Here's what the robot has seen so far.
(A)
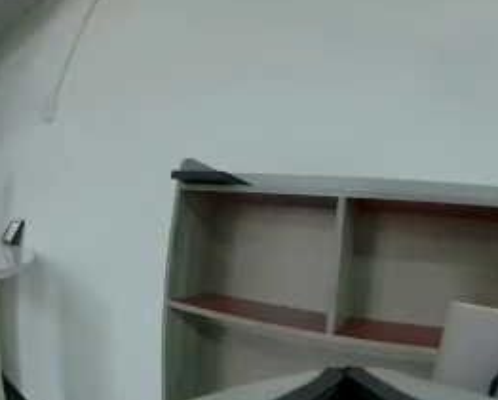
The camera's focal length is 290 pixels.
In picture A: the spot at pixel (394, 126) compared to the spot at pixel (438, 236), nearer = spot at pixel (438, 236)
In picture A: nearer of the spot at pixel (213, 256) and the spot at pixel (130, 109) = spot at pixel (213, 256)
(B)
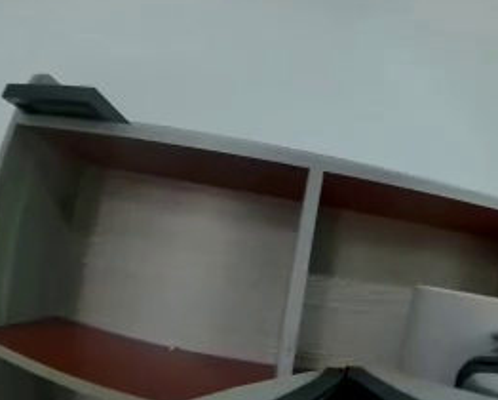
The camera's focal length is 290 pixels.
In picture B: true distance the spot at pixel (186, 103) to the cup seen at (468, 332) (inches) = 16
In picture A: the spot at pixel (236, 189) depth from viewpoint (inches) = 20
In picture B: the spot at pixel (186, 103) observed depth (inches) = 16
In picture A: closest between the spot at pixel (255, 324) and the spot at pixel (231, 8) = spot at pixel (255, 324)
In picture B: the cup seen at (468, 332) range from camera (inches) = 4
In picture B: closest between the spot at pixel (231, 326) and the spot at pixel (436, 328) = spot at pixel (436, 328)
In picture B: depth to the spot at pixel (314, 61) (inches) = 16
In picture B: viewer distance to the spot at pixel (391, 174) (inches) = 9
